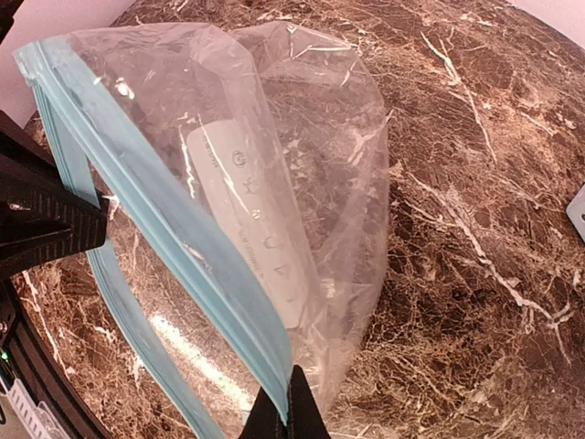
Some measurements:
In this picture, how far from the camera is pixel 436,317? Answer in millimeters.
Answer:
210 millimeters
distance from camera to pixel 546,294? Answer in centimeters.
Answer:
19.4 centimeters
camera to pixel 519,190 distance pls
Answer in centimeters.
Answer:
22.2 centimeters
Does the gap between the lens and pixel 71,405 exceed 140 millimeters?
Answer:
yes
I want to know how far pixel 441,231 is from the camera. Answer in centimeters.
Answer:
22.7 centimeters
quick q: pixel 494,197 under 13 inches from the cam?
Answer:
yes
